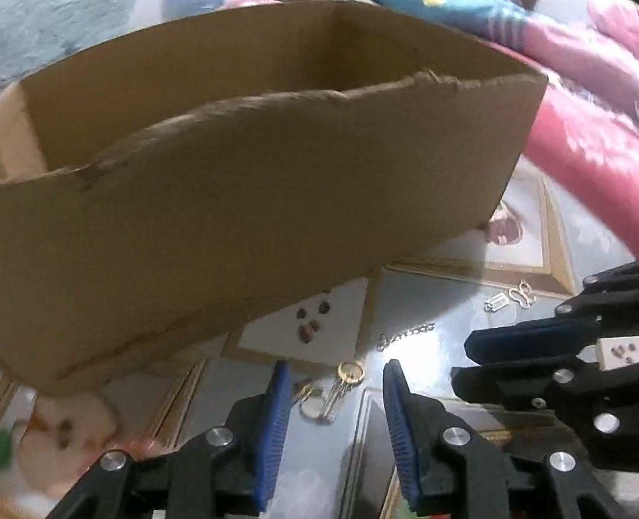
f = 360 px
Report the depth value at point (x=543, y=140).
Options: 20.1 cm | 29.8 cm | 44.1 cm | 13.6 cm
29.8 cm
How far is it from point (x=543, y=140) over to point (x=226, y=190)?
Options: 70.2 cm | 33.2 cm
33.2 cm
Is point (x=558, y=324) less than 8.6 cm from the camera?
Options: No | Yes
No
